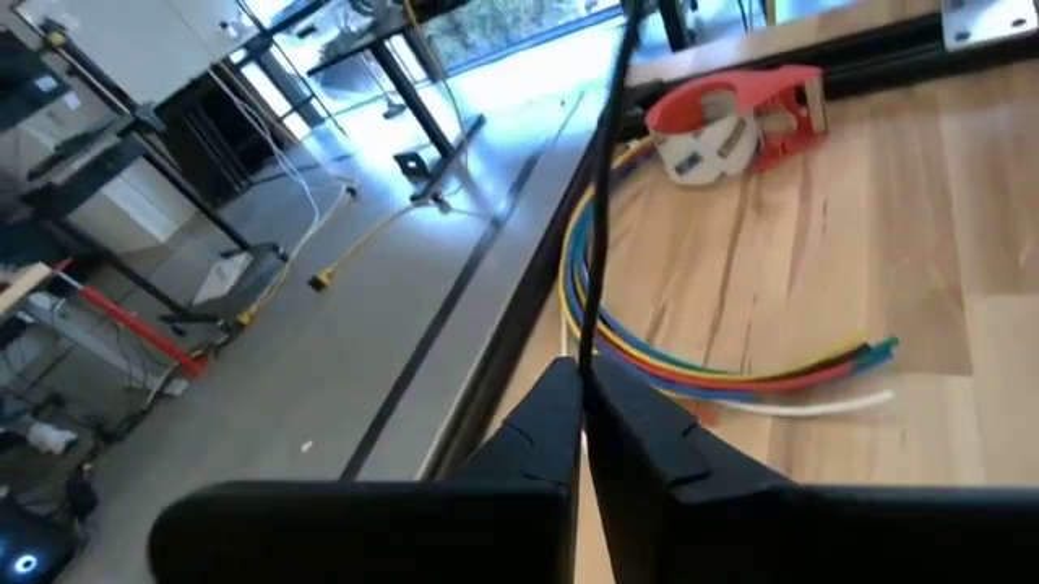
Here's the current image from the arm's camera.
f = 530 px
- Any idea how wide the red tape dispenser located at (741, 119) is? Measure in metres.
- 0.082 m
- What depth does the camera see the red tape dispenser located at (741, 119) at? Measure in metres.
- 0.402 m
